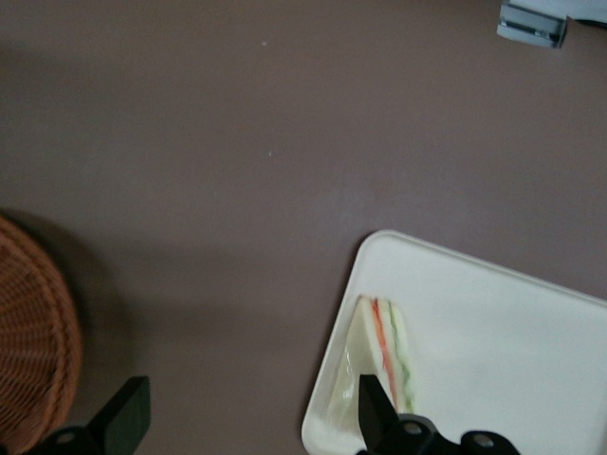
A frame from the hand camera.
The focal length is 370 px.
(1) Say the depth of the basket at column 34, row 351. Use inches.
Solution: 14.2
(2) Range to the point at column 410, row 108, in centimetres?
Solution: 41.4
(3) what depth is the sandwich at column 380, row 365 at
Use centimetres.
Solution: 38.6
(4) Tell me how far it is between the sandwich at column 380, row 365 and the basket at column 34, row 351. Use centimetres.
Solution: 34.9
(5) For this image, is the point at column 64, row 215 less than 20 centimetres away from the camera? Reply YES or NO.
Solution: NO
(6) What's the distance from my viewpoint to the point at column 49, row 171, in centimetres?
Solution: 37.3
